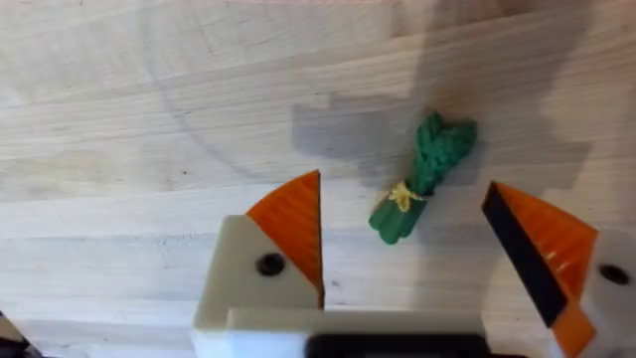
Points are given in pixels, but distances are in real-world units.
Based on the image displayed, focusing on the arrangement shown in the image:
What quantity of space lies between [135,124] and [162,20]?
0.087 m

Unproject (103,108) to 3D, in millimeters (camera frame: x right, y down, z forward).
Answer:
(-165, -58, 283)

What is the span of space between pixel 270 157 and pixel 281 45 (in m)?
0.082

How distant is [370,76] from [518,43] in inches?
3.26

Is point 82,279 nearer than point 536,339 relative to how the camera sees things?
No

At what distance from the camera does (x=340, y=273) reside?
32.0 cm

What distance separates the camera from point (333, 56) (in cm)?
22.5

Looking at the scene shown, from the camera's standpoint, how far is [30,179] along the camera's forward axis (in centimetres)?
34.4

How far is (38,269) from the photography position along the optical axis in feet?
1.391

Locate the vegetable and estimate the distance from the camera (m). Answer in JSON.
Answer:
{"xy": [420, 179], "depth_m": 0.231}

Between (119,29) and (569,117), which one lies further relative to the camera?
(119,29)

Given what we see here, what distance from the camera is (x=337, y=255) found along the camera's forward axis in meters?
0.309

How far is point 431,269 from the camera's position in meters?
0.295

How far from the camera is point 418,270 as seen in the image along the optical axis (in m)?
0.299

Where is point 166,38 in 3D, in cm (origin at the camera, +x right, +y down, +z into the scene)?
(-10.0, -9.7, 24.3)

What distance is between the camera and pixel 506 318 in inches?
12.01

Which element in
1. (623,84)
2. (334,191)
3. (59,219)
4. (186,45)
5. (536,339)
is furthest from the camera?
(59,219)

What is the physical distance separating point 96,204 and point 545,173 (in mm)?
371
